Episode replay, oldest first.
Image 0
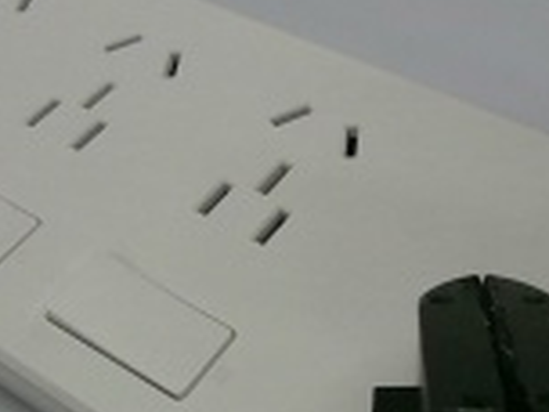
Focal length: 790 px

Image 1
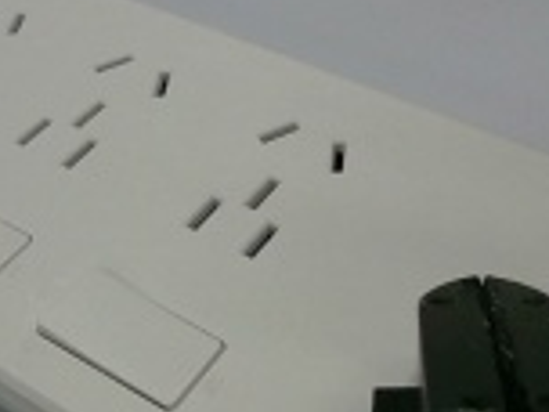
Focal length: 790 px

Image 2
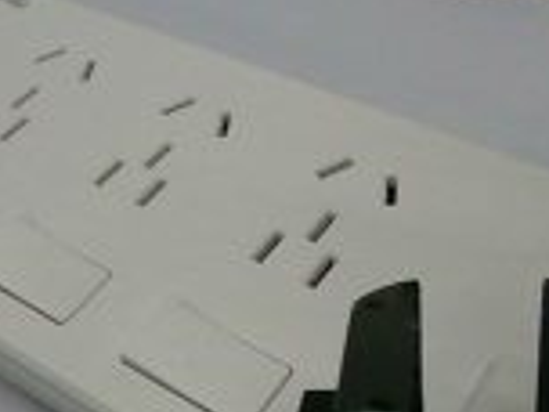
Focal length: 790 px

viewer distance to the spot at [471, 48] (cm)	22.2
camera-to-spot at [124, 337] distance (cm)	14.6
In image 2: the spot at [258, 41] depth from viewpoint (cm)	24.3
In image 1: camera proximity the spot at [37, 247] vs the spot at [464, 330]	spot at [464, 330]
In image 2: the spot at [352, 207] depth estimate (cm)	15.5
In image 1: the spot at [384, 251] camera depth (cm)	13.2
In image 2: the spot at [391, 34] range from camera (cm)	23.4
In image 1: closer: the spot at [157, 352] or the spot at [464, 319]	spot at [464, 319]
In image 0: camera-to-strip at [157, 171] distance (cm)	14.9
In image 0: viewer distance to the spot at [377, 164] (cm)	14.1
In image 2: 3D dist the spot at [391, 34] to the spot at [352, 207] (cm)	9.5
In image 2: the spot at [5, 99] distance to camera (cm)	20.3
